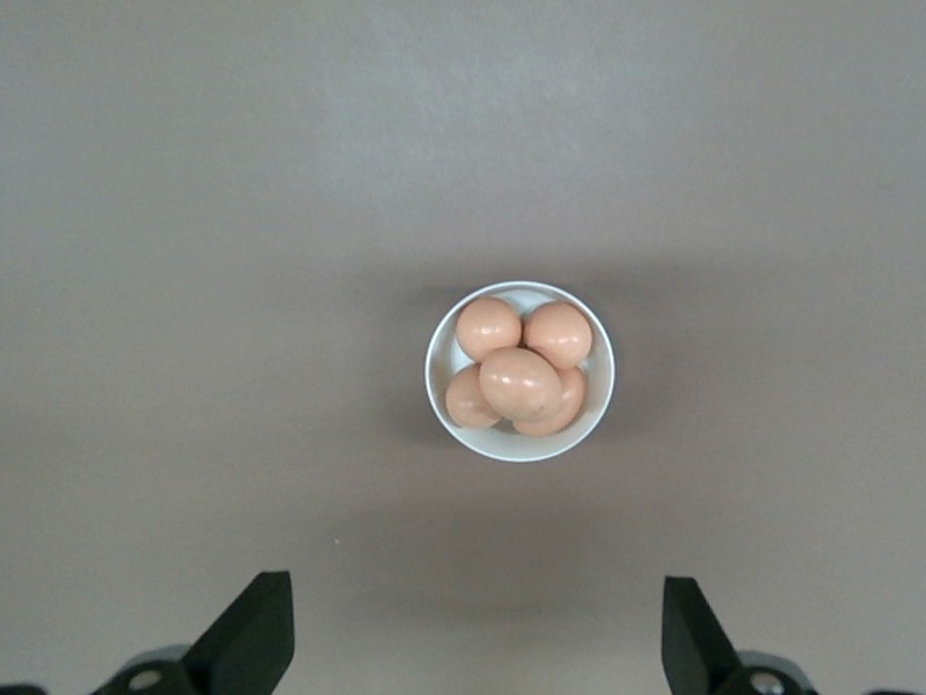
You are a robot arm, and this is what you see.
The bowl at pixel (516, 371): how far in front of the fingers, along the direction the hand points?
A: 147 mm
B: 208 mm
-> B
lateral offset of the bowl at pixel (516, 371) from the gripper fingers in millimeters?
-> 8 mm right
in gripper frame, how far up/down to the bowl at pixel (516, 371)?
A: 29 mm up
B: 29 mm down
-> A
